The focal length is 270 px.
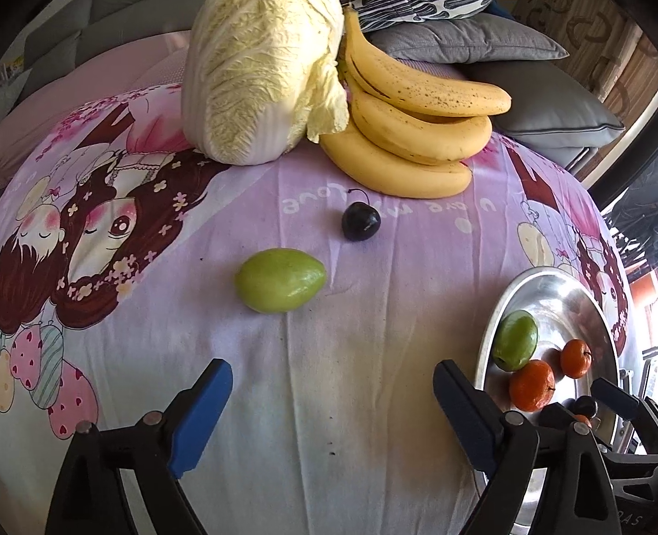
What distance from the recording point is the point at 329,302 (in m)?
0.177

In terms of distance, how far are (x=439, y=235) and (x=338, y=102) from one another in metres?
0.135

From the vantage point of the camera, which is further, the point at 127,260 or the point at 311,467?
the point at 127,260

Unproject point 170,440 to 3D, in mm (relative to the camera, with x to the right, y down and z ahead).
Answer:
(-48, 50, 58)

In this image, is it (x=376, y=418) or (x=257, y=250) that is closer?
(x=376, y=418)

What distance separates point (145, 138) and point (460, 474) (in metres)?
0.431

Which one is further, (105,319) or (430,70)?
(430,70)

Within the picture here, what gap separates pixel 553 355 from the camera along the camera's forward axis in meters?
0.182

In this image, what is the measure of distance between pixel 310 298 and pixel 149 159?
0.730 feet

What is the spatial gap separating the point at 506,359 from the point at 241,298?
18.0 centimetres

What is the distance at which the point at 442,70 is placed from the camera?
16.08 inches

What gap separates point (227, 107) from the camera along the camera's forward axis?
14.8 cm

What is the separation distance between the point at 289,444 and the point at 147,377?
10.1 cm

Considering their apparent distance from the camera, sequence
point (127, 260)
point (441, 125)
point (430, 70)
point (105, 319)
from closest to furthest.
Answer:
point (105, 319)
point (127, 260)
point (441, 125)
point (430, 70)

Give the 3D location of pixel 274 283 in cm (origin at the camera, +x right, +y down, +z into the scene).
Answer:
(-3.0, 0.9, 14.6)

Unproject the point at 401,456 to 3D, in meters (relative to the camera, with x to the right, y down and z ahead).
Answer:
(0.046, 0.117, 0.134)

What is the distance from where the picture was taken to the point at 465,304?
0.188 m

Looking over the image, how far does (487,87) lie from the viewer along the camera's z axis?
0.180m

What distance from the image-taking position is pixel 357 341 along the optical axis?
167 millimetres

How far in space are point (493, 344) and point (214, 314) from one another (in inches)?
7.66

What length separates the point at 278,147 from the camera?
0.200 meters

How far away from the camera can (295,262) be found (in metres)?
0.155

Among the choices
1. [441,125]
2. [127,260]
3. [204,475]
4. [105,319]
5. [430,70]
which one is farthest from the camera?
[430,70]
